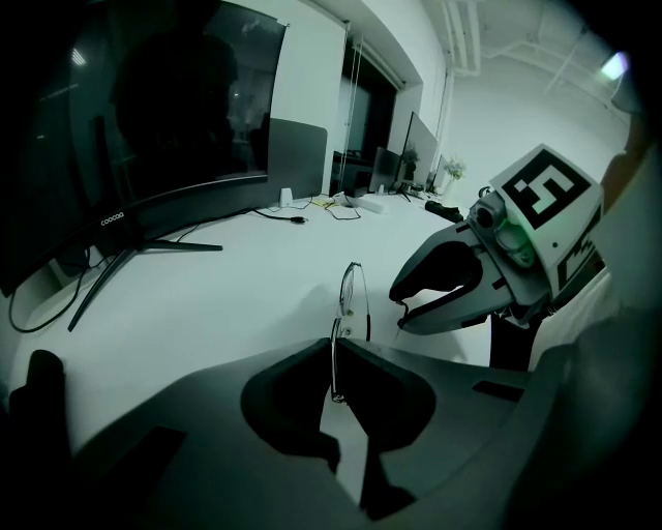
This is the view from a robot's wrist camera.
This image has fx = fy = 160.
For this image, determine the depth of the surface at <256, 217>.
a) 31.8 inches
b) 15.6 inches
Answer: b
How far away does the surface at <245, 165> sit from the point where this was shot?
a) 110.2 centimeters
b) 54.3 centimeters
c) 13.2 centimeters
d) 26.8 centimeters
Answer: d
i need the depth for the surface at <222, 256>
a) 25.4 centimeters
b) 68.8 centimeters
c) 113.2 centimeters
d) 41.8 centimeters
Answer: a
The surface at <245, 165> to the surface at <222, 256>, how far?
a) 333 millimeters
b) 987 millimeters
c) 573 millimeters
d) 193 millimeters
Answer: d
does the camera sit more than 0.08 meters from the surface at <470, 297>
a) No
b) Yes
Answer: b
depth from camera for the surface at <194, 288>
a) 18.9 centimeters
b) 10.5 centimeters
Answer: a
